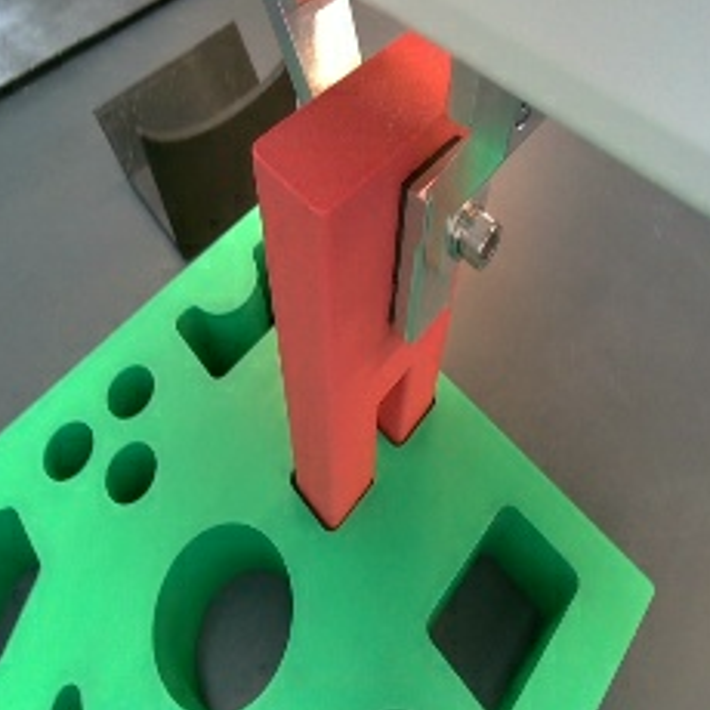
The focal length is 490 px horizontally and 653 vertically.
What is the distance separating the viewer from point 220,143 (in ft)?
0.964

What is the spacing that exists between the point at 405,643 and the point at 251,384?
4.17 inches

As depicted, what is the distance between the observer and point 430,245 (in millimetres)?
119

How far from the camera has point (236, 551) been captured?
20.9 cm

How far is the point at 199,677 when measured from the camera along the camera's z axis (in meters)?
0.207

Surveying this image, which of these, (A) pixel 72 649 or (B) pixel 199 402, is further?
(B) pixel 199 402

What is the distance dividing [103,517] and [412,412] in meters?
0.130

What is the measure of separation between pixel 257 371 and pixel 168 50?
313mm

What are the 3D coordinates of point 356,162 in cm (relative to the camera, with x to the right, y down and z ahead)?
(0.0, -3.1, 10.6)

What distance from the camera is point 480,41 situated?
7.1 cm

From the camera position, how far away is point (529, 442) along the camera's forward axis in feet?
0.838

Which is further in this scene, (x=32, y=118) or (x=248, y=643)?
(x=32, y=118)

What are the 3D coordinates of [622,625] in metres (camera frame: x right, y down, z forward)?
(0.095, 0.072, 0.170)

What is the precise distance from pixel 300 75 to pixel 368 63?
0.019 metres

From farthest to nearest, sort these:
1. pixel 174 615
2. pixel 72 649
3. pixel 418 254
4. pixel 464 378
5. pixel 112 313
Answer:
1. pixel 112 313
2. pixel 464 378
3. pixel 174 615
4. pixel 72 649
5. pixel 418 254

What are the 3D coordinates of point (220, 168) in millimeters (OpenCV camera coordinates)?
(-84, -87, 303)

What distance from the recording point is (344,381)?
13.8cm

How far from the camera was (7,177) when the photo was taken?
361 millimetres

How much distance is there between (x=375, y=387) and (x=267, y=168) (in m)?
0.067

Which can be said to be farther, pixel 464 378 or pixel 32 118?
pixel 32 118

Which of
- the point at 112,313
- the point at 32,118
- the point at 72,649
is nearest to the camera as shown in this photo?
the point at 72,649

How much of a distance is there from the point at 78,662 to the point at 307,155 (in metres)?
0.160

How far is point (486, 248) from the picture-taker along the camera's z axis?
0.385 feet
